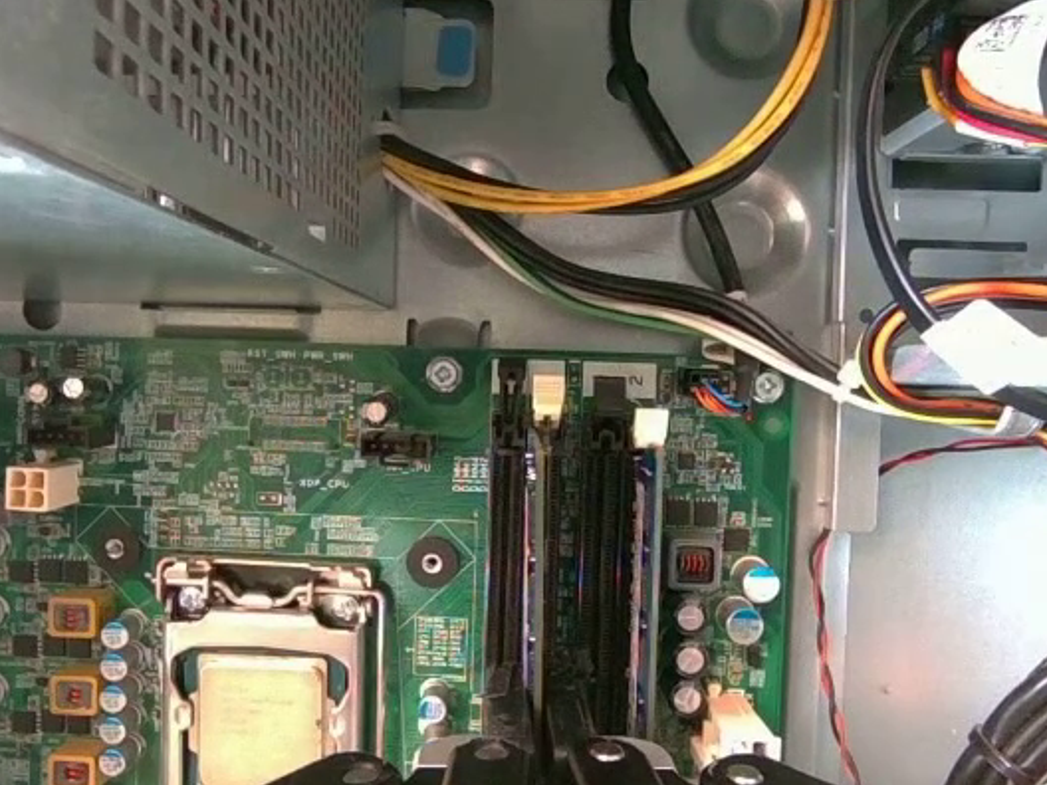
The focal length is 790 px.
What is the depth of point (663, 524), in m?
0.176
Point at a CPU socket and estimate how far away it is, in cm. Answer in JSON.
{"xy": [262, 718], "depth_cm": 17.7}
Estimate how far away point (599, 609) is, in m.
0.166
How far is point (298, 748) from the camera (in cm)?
17.7
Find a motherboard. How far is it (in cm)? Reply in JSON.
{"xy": [250, 480], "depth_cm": 18.2}
